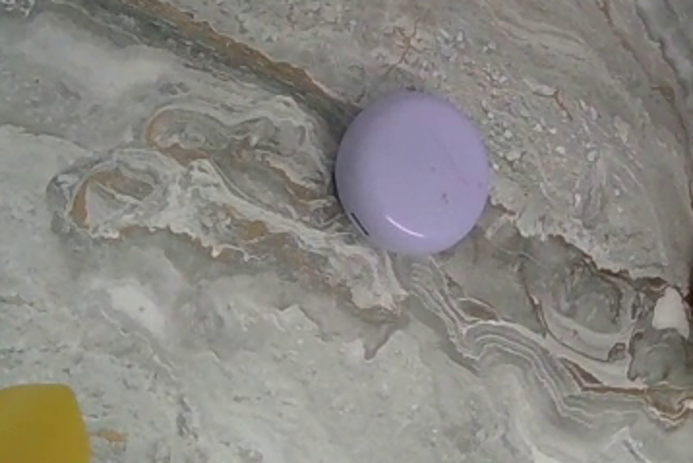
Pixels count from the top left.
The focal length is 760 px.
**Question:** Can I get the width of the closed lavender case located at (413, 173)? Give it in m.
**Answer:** Somewhere near 0.048 meters.

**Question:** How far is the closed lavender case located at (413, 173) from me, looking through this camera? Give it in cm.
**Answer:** It's roughly 22.2 centimeters from the lens.

